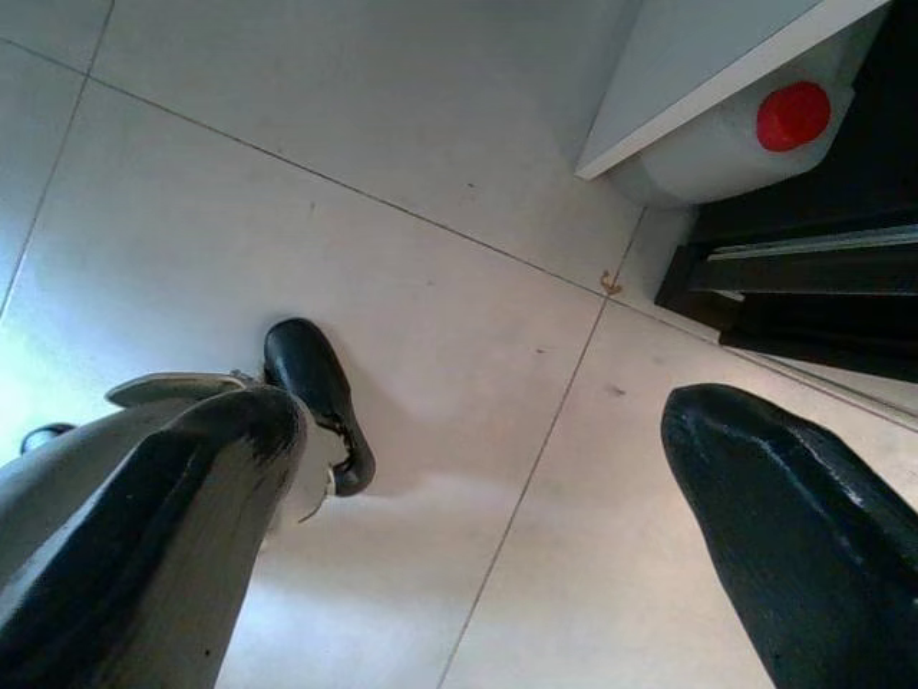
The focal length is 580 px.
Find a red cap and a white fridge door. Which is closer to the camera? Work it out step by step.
Red cap: at (792, 116), depth ≈ 38.7 cm
White fridge door: at (717, 73), depth ≈ 34.6 cm
Depths: 34.6 < 38.7
Closer: white fridge door
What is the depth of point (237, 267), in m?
0.598
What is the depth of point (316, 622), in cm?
65.5
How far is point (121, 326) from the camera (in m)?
0.596
